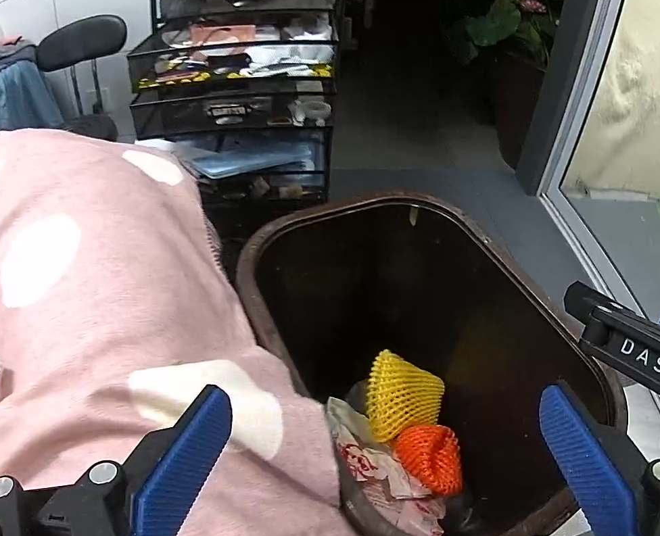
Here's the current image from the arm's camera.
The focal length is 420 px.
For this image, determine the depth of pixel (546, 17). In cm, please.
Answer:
approximately 167.6 cm
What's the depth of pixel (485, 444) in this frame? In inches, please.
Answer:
approximately 16.0 in
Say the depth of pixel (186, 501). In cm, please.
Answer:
approximately 8.1 cm
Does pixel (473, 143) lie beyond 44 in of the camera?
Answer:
yes
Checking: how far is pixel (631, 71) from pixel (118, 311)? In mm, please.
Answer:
approximately 1669 mm
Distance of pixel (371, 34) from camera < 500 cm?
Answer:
yes
